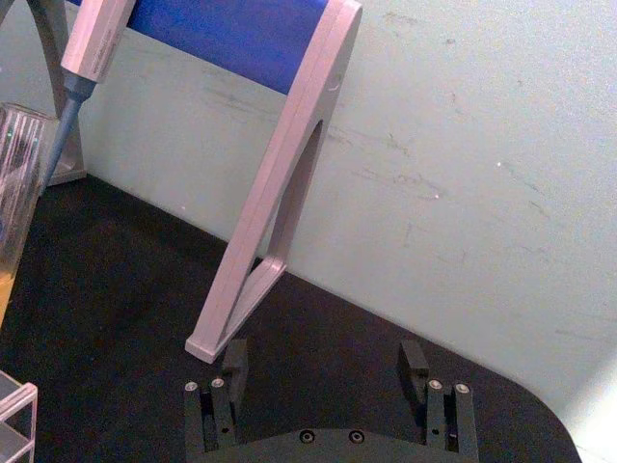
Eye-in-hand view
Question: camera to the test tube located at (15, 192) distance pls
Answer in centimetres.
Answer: 13.9

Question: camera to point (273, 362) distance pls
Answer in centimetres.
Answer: 32.0

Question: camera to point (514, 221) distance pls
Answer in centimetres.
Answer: 36.8

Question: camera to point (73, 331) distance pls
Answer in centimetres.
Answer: 28.0

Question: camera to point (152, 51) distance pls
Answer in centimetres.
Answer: 41.6

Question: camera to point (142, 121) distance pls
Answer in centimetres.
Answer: 44.7

